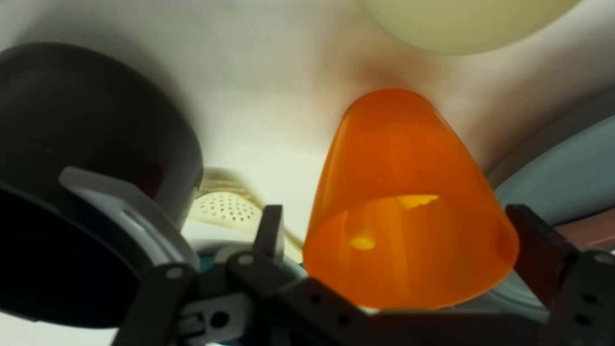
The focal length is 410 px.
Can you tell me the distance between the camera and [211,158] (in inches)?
9.05

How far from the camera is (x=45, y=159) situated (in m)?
0.13

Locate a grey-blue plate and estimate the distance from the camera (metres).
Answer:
(572, 160), 0.202 metres

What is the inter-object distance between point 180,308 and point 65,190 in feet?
0.19

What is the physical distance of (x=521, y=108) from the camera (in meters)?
0.19

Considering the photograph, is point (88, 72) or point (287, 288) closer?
point (287, 288)

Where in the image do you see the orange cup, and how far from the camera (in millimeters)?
[400, 148], 141 millimeters

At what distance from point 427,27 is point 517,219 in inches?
2.95

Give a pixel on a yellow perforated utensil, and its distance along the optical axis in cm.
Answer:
(226,207), 24.9 cm

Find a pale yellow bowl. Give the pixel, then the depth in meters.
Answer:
[473, 16], 0.134 meters

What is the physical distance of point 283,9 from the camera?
16.7cm

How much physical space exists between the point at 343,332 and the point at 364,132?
9.3 cm

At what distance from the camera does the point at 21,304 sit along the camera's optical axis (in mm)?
185

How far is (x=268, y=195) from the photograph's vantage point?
24.9 centimetres

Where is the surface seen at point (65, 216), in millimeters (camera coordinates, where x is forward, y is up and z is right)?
(122, -13, -72)

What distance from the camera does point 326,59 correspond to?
181mm

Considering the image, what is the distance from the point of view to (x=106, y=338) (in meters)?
0.42

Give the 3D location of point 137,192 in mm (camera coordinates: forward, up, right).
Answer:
(131, -6, -55)

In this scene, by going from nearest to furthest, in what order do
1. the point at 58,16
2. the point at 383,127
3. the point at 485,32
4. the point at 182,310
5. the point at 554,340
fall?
the point at 554,340
the point at 182,310
the point at 485,32
the point at 383,127
the point at 58,16

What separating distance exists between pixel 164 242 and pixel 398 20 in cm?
10.6

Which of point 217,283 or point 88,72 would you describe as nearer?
point 217,283

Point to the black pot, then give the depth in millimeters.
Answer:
[78,98], 153 millimeters
